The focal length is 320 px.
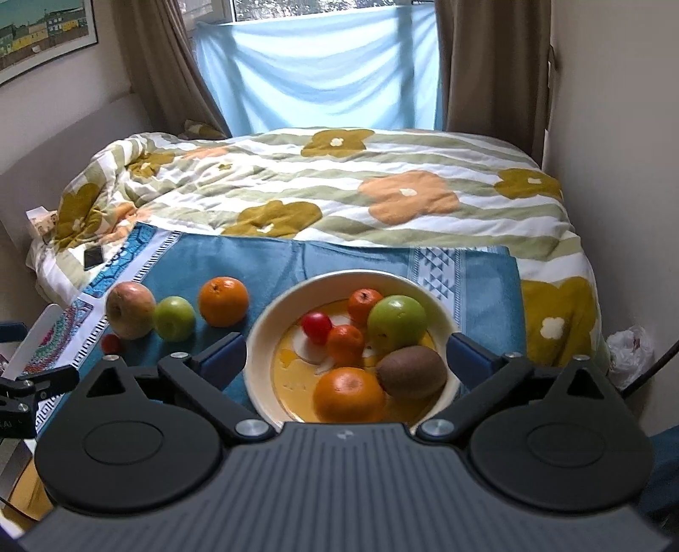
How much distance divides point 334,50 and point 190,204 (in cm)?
102.8

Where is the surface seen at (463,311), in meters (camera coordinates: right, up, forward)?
(0.134, -0.055, 0.332)

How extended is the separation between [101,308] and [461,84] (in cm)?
145.8

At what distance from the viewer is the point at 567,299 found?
0.508 metres

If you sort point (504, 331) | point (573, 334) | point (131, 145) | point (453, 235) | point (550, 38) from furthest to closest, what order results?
point (131, 145), point (550, 38), point (453, 235), point (573, 334), point (504, 331)

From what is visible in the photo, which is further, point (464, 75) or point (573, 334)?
point (464, 75)

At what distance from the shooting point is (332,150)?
1.160m

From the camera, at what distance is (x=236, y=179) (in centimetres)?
108.0

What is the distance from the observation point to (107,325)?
0.362m

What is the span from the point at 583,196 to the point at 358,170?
0.810 metres

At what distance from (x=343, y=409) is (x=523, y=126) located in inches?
57.77

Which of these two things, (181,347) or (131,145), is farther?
(131,145)

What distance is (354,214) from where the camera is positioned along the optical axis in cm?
83.0

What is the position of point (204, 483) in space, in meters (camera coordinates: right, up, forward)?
(-0.023, -0.037, 0.040)

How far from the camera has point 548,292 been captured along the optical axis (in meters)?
0.539

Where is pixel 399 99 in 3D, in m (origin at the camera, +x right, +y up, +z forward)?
(0.286, 0.824, 1.433)

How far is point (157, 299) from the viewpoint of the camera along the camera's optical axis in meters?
0.395

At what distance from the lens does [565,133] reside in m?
0.944

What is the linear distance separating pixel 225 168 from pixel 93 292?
0.834 m

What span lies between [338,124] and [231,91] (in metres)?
0.659

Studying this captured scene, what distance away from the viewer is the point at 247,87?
1514mm

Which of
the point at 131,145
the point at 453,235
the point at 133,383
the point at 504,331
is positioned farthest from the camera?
the point at 131,145

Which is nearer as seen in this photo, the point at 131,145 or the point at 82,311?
the point at 82,311
